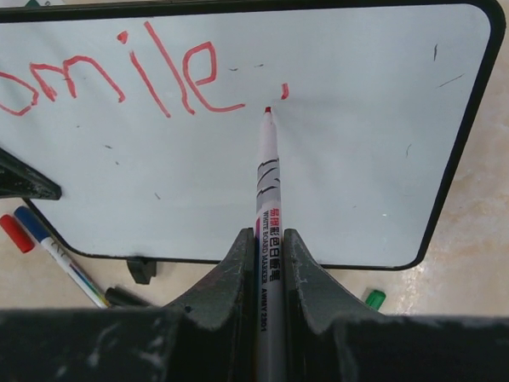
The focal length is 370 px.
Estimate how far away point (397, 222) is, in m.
0.241
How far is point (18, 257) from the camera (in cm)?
36.5
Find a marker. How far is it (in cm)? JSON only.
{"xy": [268, 224], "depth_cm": 13.2}
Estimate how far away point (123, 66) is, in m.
0.186
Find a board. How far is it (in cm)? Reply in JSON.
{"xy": [121, 93], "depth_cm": 19.9}
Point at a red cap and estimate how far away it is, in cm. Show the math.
Location: (8, 222)
Edge pixels: (2, 215), (30, 250)
Size in pixels = sqrt((30 - 2)**2 + (250 - 215)**2) = 45 px
Real size ~ 4.4 cm
Depth = focal length * real size / size in pixels = 370 * 4.4 / 45 = 36.2 cm
